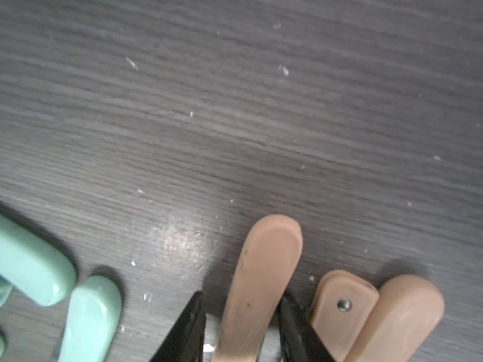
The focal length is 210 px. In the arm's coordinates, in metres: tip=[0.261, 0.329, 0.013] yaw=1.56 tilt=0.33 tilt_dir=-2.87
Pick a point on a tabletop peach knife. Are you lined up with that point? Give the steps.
Tabletop peach knife: pixel (264, 259)
Going straight down, the gripper lands at: (249, 301)
Offset right in the picture ~ 0.008 m
Offset up in the picture ~ 0.026 m
Picture right, in the arm's axes = (cos(yaw), sin(yaw)) = (cos(1.56), sin(1.56)) = (0.011, 1.000)
Picture up, in the arm's axes = (-sin(yaw), cos(yaw)) = (-1.000, 0.011)
Move = offset right * picture right + offset up * picture up = 0.008 * (0.011, 1.000) + 0.026 * (-1.000, 0.011) = (-0.026, 0.008) m
Target = tip + move = (0.261, 0.329) + (-0.026, 0.008) = (0.235, 0.337) m
Distance to move = sqrt((-0.026)**2 + 0.008**2) = 0.027 m
Lined up (within 0.02 m)? 0.027 >= 0.02, so no
